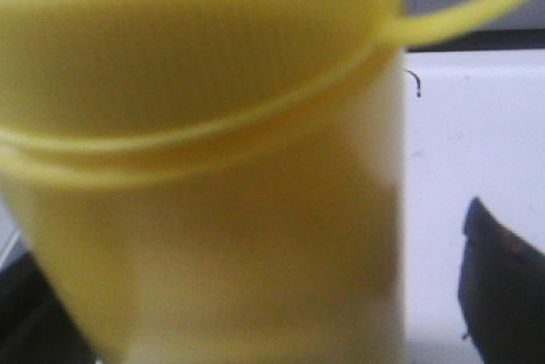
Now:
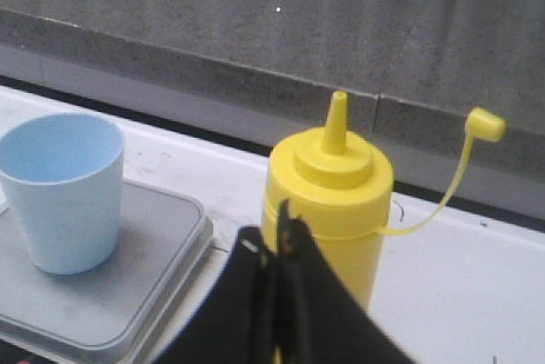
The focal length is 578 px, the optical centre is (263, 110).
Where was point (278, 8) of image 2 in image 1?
out of view
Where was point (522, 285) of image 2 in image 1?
out of view
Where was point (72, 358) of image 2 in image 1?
out of view
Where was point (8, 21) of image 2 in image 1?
out of view
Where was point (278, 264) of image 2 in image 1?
on the gripper
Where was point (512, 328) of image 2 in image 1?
out of view
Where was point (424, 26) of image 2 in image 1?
out of view
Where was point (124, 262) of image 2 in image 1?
out of view
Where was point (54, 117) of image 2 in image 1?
out of view
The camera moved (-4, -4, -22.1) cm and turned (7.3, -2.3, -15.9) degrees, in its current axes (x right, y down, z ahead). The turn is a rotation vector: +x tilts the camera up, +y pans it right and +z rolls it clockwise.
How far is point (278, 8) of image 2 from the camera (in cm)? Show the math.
Same point in image 1: out of view, so can't triangulate
Estimated depth ≈ 66.4 cm
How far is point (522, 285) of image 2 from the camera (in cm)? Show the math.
Same point in image 1: out of view, so can't triangulate
Estimated depth ≈ 44.7 cm
